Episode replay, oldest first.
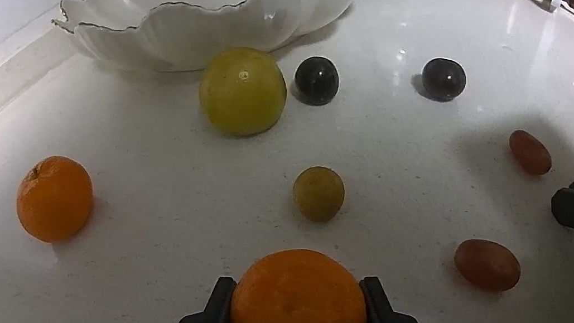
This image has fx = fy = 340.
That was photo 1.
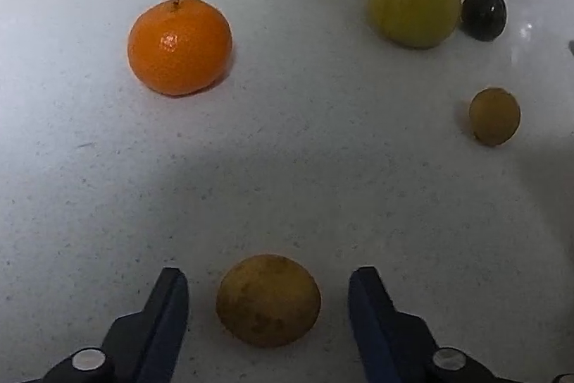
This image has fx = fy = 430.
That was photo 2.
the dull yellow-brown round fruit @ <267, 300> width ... 27 mm
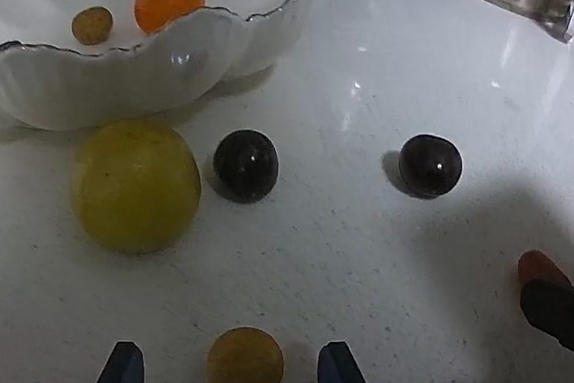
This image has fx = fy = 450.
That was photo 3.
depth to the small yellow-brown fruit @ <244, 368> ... 120 mm
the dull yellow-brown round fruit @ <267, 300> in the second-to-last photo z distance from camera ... 107 mm
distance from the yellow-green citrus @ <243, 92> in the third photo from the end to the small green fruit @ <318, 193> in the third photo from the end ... 67 mm
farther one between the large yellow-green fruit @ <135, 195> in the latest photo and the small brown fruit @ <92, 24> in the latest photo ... the small brown fruit
